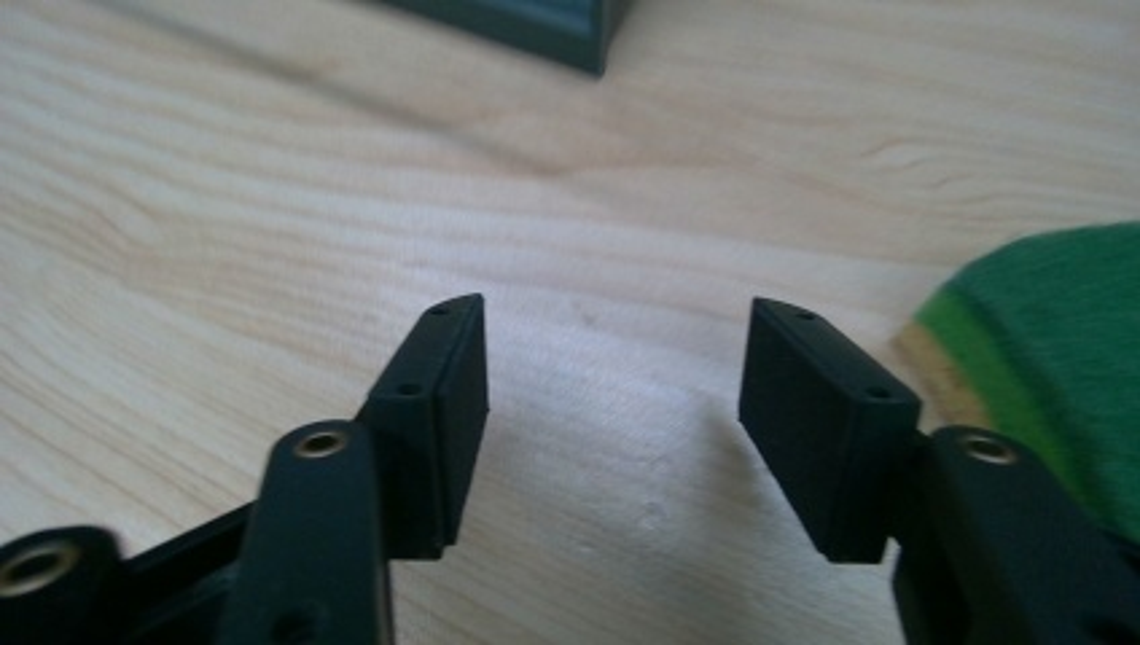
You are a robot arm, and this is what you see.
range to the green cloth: 96 millimeters.
